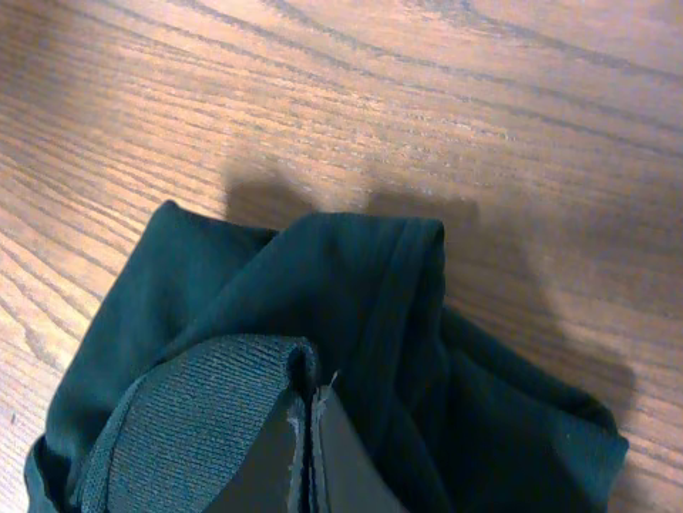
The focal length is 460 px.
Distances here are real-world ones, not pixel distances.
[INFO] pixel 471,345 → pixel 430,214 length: 5.9 cm.
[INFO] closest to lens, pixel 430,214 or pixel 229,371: Pixel 229,371.
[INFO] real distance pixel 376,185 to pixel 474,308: 6.9 cm.
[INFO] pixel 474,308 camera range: 19.7 cm.
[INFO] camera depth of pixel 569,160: 19.7 cm.
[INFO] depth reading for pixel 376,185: 21.5 cm.
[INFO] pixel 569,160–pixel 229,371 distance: 16.2 cm.
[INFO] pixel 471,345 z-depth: 18.3 cm.
